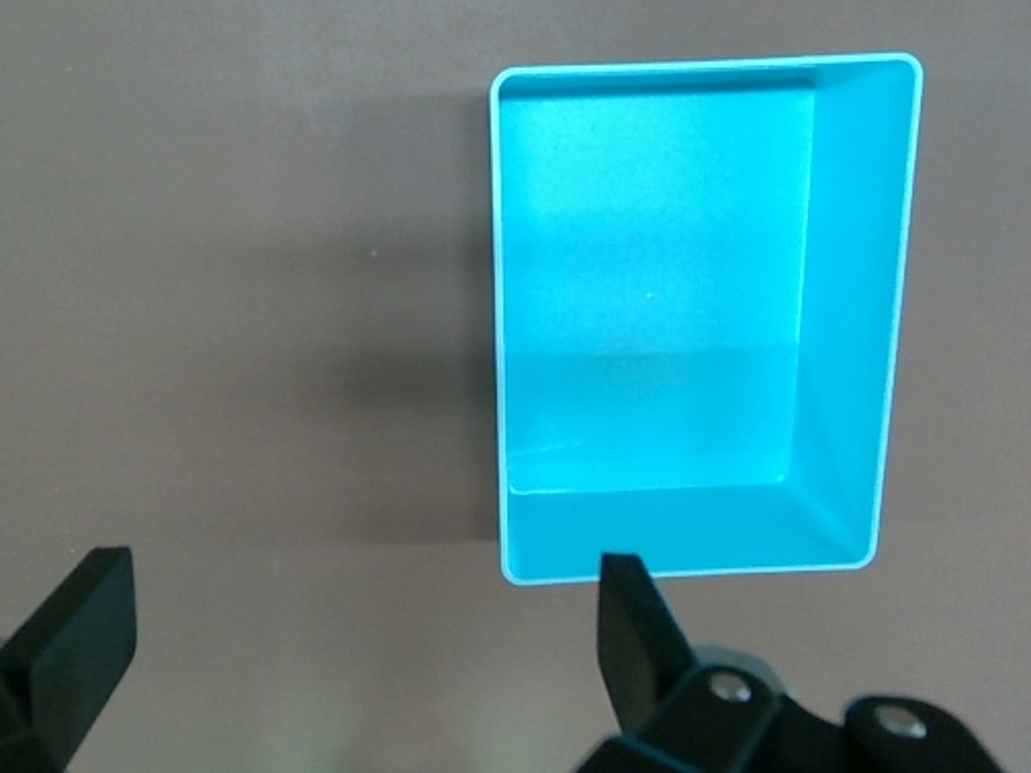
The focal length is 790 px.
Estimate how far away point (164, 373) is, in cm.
57.4
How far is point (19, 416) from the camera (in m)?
0.580
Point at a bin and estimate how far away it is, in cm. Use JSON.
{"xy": [862, 324], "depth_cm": 49.6}
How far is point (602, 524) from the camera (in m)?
0.559
